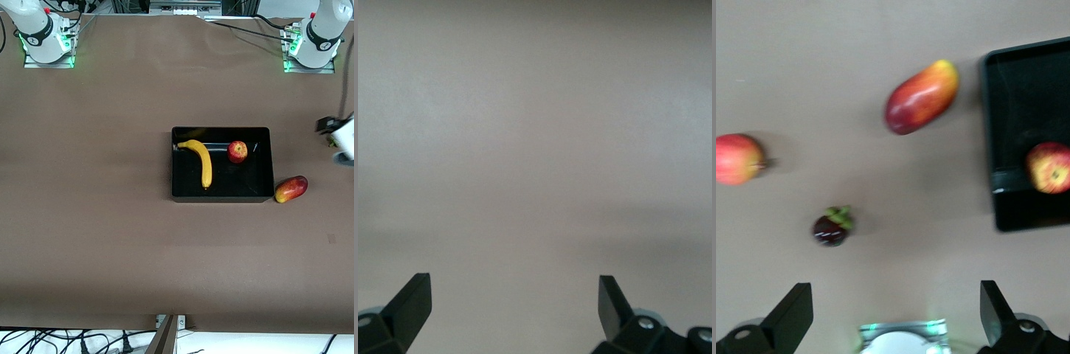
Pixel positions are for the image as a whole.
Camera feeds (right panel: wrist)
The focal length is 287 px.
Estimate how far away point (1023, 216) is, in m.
0.417
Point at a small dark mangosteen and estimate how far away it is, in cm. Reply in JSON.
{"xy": [831, 227], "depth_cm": 48.0}
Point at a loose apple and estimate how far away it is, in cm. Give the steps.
Pixel: (729, 158)
Edge pixels: (722, 135), (741, 183)
Span in the image = √((741 - 722)² + (183 - 135)²) = 52 px
Actual span ≈ 7.6 cm
Distance from the camera = focal length × actual span / span in the image = 287 × 7.6 / 52 = 41.9 cm
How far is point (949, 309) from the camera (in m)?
0.616
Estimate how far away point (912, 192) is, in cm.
49.3
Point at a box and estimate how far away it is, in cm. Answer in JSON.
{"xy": [1046, 96], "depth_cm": 41.6}
